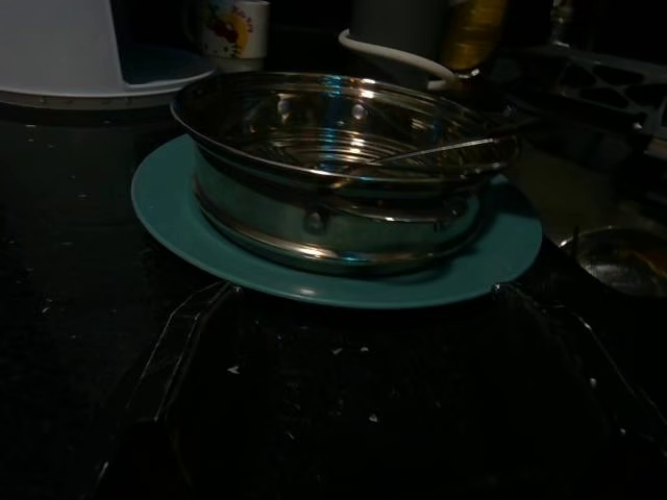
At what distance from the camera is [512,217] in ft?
0.764

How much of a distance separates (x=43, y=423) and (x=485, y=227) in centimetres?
20.0

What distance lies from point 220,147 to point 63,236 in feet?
0.320

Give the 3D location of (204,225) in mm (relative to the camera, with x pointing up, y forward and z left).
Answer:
(8, 200, 62)

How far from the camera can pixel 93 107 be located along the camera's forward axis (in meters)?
0.353

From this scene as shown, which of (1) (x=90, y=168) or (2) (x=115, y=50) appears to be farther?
(2) (x=115, y=50)

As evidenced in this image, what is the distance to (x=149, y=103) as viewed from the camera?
1.240 ft

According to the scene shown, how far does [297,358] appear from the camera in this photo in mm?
155

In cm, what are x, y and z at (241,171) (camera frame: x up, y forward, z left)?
(2.8, 16.9, 3.8)

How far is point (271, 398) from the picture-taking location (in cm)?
13.9

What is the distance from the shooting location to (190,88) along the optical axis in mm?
214

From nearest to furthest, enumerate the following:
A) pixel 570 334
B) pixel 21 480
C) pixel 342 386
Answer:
pixel 570 334 < pixel 21 480 < pixel 342 386

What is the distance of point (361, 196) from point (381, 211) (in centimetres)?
1.1

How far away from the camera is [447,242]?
18.9cm

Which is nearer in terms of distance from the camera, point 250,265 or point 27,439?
point 27,439

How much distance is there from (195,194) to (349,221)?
89 millimetres

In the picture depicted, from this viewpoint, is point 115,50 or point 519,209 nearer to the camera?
point 519,209

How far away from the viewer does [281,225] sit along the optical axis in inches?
6.88

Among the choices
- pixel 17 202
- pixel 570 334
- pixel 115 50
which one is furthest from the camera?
pixel 115 50

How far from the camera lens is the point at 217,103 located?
0.228 metres

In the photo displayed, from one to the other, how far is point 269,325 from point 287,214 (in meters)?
0.044

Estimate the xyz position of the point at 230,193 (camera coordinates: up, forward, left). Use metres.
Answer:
(0.021, 0.182, 0.045)

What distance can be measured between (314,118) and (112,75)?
200 mm
